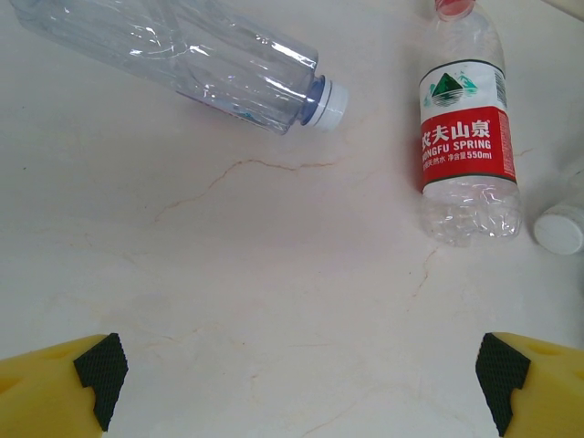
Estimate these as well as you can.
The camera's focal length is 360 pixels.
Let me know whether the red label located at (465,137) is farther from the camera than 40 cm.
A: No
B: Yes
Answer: A
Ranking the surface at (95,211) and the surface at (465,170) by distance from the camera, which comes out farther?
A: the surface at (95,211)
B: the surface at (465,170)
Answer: B
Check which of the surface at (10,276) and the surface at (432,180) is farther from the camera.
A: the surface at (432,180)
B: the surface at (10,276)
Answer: A
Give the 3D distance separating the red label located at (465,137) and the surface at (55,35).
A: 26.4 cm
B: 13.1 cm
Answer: A
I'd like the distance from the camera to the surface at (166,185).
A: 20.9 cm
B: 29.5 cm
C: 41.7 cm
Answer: A
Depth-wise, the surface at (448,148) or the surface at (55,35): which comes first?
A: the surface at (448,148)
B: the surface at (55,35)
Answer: B
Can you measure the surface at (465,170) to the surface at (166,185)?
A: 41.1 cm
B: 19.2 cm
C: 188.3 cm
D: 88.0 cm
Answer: B
